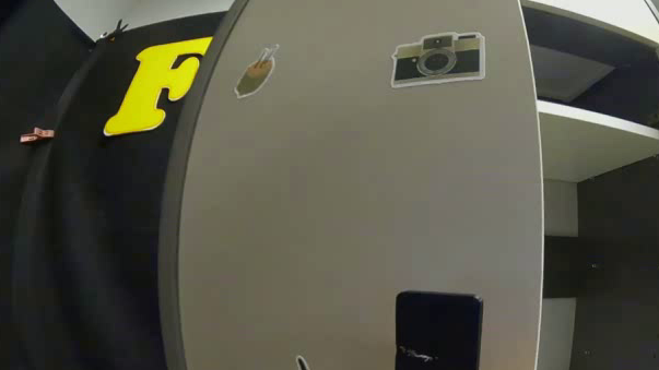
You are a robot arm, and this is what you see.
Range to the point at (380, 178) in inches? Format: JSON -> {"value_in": 7.5}
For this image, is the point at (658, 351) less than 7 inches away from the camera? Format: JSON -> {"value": false}
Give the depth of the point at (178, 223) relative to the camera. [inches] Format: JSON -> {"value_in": 10.4}
